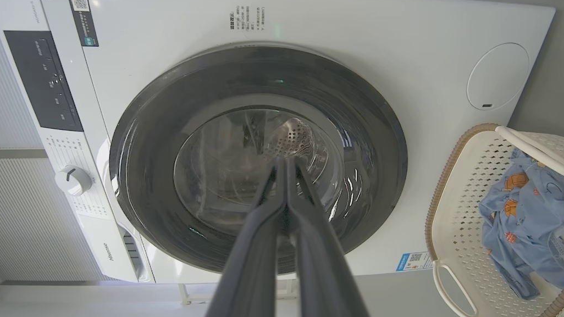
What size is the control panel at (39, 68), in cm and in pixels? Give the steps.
Physical size: about 14.6 cm
Edges: (26, 30), (60, 129)
Size in pixels = sqrt((60 - 26)^2 + (129 - 30)^2) = 105 px
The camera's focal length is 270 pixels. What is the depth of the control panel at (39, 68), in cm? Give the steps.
Distance = focal length * physical size / size in pixels = 270 * 14.6 / 105 = 37.5 cm
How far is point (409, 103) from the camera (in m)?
0.41
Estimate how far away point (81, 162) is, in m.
0.44
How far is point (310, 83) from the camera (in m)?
0.34
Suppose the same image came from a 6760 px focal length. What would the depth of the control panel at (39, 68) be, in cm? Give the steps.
Distance = focal length * physical size / size in pixels = 6760 * 14.6 / 105 = 940.0 cm
